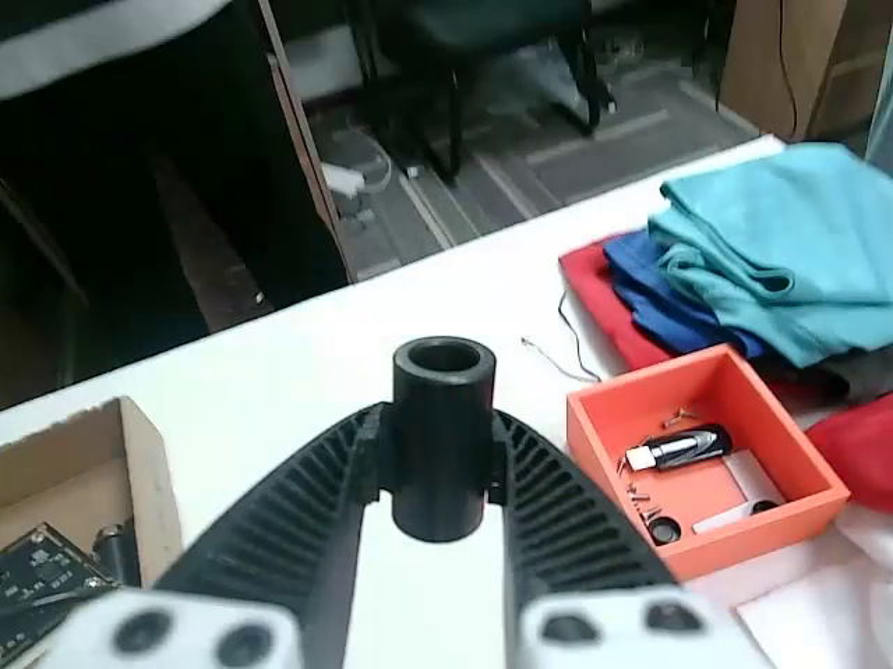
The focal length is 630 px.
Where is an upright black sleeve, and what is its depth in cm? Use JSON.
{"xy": [443, 417], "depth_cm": 12.0}
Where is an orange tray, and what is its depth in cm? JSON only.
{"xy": [614, 417], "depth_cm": 37.8}
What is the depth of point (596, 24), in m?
2.481
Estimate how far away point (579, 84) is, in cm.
221.3
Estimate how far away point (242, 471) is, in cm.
41.0
